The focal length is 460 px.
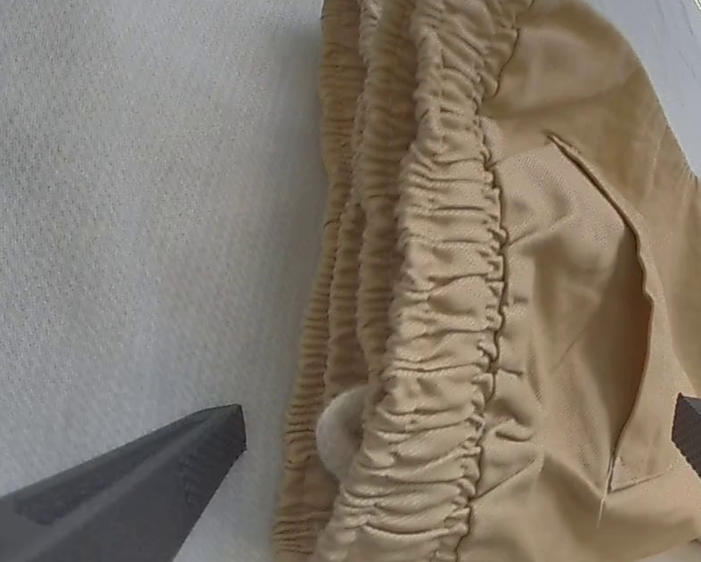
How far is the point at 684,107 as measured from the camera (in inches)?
16.17

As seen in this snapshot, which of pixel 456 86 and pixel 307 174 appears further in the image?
pixel 307 174

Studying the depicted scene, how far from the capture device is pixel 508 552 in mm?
93

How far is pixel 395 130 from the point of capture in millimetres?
89

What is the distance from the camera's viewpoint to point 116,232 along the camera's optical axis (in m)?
0.10

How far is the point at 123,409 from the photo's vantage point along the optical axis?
9.1 centimetres

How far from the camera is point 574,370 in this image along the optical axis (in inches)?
4.42

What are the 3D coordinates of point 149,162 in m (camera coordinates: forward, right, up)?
(0.100, -0.046, 0.025)

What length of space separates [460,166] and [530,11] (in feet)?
0.16

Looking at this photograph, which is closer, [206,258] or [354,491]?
[354,491]

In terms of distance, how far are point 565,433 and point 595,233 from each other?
5.3cm

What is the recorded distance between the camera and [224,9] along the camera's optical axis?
113 millimetres

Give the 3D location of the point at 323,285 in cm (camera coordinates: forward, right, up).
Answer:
(11.7, -0.7, -0.1)

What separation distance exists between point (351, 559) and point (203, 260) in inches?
2.67

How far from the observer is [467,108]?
3.63 inches

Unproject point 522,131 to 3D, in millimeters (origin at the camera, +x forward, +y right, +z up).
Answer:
(113, 46, 39)

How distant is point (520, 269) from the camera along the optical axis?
0.314 ft

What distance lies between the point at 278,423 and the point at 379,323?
0.133 ft

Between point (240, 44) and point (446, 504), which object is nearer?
point (446, 504)
